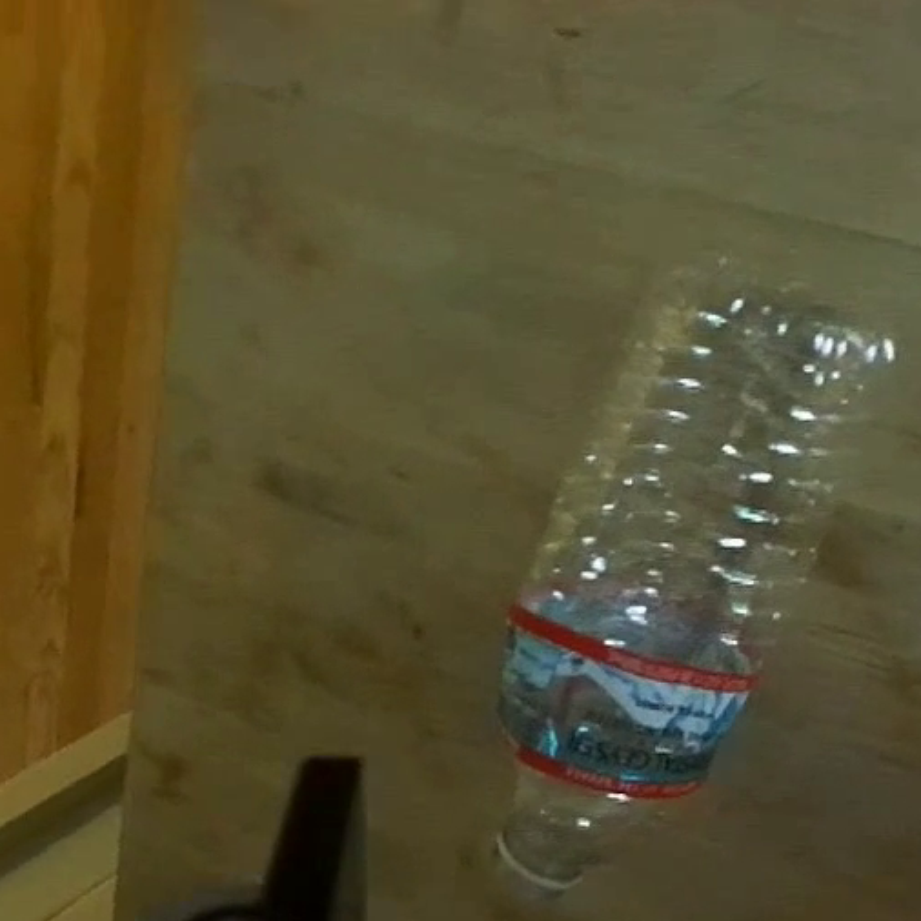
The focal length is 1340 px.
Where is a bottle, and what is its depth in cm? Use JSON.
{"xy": [694, 501], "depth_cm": 34.5}
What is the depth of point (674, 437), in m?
0.348
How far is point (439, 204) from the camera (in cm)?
39.4
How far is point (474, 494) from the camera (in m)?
0.418
